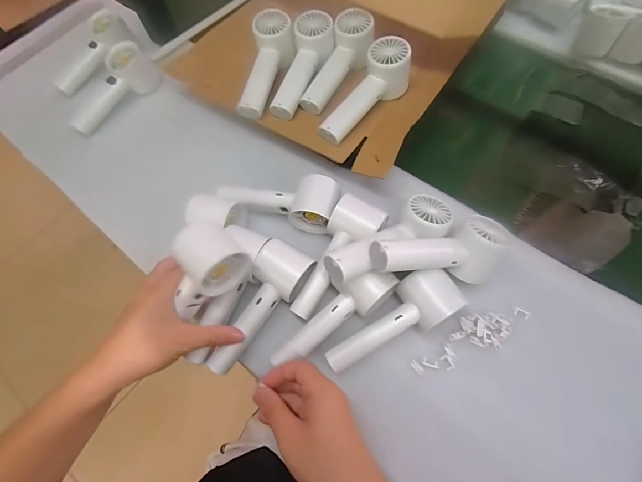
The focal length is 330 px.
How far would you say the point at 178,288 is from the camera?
12.95 inches

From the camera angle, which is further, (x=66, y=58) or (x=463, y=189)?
(x=66, y=58)

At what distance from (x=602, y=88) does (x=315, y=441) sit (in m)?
0.643

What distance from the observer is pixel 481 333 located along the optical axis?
1.178 ft

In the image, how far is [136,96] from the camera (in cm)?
53.9

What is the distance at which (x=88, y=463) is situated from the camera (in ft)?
2.959

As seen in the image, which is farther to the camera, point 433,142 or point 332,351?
point 433,142

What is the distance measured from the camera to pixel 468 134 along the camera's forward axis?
0.493 m

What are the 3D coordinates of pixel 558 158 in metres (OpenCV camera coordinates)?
(0.337, -0.117, 0.462)

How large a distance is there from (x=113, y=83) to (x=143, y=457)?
1035 mm

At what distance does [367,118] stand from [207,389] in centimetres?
105.7

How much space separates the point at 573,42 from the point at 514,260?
425 mm

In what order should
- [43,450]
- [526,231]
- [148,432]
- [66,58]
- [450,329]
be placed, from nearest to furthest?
[43,450], [450,329], [526,231], [66,58], [148,432]

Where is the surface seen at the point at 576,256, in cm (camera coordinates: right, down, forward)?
(30.5, 1.9, 38.8)

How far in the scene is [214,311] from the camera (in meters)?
0.371

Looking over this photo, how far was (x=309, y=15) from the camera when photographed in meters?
0.461

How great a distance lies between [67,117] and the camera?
53.2 cm

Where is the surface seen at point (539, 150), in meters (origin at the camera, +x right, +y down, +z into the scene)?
(0.317, -0.131, 0.472)

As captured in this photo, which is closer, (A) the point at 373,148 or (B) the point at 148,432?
(A) the point at 373,148

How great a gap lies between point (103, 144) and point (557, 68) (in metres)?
0.752

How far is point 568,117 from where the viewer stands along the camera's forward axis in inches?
19.23

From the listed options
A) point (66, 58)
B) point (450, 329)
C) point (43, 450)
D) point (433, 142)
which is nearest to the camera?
point (43, 450)

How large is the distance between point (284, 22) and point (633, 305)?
563mm
